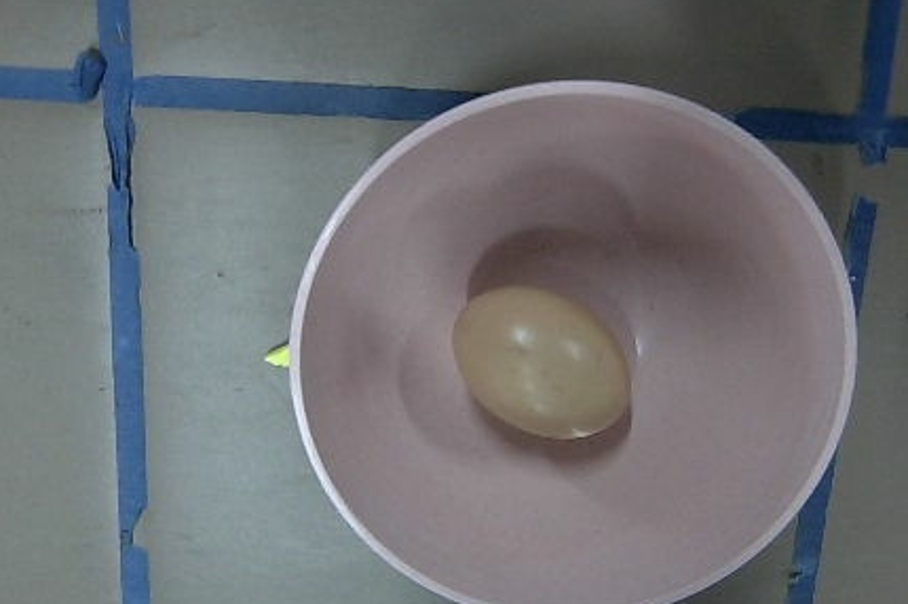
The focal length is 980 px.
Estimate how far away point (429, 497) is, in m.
0.290
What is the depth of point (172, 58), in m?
0.299
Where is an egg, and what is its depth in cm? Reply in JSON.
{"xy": [543, 364], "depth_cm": 28.6}
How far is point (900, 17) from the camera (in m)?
0.299
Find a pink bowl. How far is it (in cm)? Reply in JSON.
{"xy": [623, 199], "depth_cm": 30.0}
